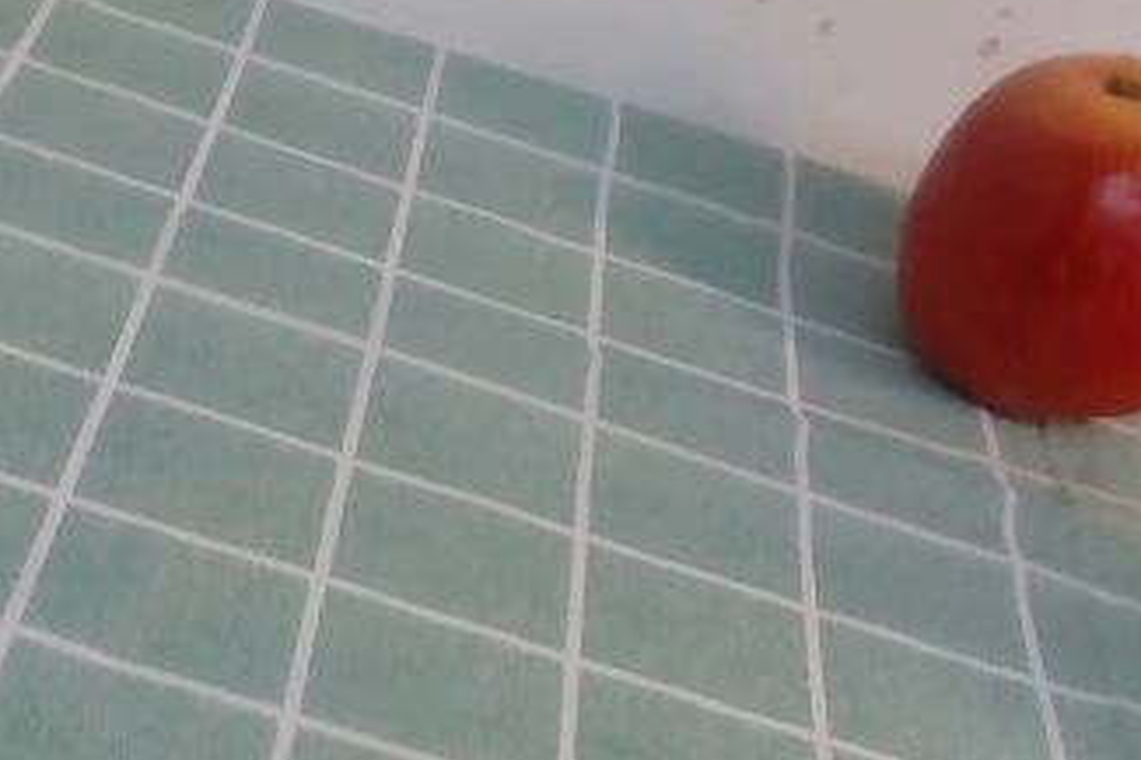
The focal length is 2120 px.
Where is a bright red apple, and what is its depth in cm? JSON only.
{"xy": [1086, 236], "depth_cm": 45.6}
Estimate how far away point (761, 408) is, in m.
0.462
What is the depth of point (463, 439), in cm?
41.9
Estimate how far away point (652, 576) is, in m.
0.402
